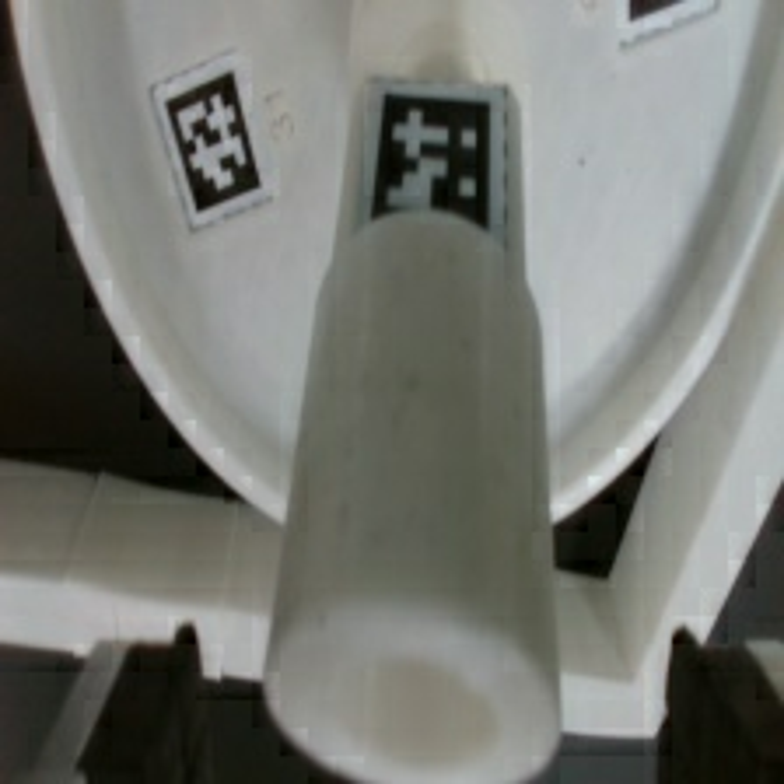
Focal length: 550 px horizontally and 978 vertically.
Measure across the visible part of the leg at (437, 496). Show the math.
True size ≈ 3.6 cm
Edge pixels: (292, 496), (547, 496)
Apparent size = 547 − 292 = 255 px
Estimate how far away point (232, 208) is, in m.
0.157
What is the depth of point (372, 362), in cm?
7.7
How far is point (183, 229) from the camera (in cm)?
15.8
